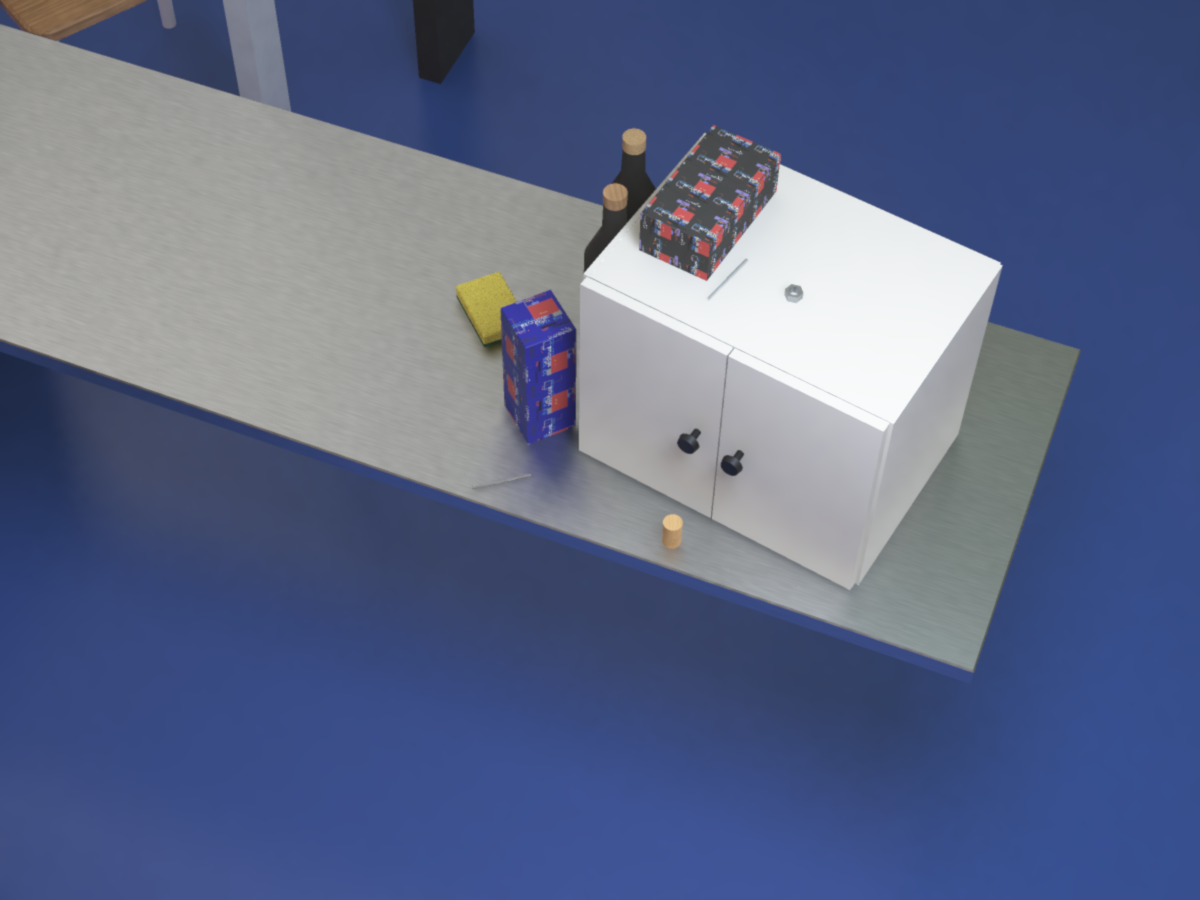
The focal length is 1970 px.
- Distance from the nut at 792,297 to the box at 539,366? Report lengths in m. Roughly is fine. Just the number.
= 0.4
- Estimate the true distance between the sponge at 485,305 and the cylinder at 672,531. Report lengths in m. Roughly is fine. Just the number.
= 0.5
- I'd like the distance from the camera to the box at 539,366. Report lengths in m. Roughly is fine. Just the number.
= 2.5
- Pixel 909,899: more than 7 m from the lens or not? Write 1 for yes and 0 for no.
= 0
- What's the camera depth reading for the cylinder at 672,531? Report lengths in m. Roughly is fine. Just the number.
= 2.4
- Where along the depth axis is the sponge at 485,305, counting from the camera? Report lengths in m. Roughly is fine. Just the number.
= 2.7
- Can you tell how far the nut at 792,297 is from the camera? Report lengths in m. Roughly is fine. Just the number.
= 2.3
